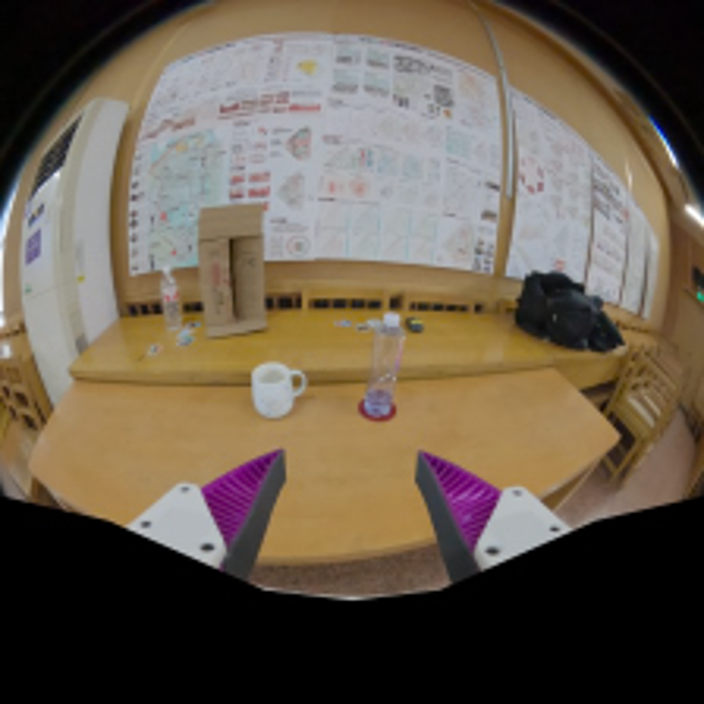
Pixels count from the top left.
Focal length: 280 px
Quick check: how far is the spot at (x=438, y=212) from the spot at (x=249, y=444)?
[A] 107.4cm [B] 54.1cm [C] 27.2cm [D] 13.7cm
[A]
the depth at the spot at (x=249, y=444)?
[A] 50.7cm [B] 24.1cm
[A]
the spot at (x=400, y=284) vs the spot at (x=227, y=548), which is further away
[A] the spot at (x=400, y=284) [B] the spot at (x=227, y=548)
[A]
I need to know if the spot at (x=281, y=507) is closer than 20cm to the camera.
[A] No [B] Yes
[A]
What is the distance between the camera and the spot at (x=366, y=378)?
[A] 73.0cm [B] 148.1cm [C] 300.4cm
[A]
